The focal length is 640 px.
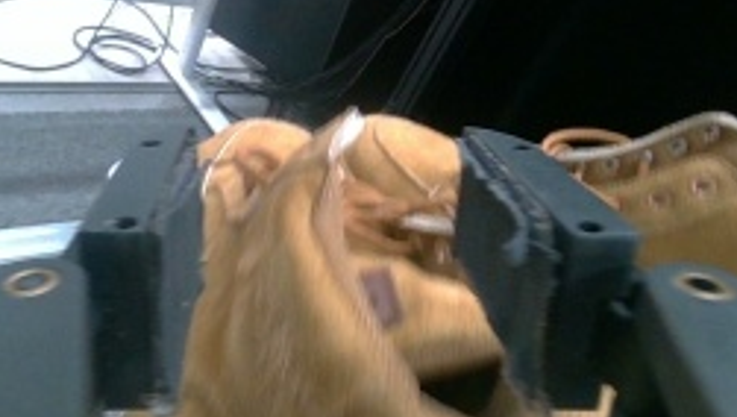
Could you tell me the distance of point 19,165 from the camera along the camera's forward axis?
139.3 centimetres

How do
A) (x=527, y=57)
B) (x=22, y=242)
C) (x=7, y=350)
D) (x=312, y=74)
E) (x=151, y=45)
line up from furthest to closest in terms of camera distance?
(x=151, y=45), (x=312, y=74), (x=527, y=57), (x=22, y=242), (x=7, y=350)

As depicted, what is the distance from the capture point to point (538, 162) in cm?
10.3

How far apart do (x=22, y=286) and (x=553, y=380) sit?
6.8 cm

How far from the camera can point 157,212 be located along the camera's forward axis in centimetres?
8.1

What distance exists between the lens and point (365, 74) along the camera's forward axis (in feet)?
5.88

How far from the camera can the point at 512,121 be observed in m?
1.61

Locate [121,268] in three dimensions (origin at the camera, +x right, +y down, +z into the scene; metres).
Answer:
(-0.031, 0.008, 0.077)

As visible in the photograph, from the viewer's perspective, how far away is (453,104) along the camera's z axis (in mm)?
1673

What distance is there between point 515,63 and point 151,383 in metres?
1.59

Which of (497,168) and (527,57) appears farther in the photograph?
(527,57)

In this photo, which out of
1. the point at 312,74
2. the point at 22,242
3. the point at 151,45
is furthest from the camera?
the point at 151,45

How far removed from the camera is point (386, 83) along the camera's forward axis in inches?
69.08

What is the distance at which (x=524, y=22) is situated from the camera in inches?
60.58

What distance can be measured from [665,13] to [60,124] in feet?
4.65

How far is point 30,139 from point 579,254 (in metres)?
1.64

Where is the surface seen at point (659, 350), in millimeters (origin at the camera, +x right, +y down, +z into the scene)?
(31, 15, 72)

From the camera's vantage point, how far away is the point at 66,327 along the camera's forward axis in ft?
0.21

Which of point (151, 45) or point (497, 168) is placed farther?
point (151, 45)

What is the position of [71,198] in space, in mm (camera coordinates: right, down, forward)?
(-684, -23, 1396)

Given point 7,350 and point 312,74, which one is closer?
point 7,350

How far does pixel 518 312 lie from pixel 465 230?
0.077 feet

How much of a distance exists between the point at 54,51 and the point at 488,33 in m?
1.25
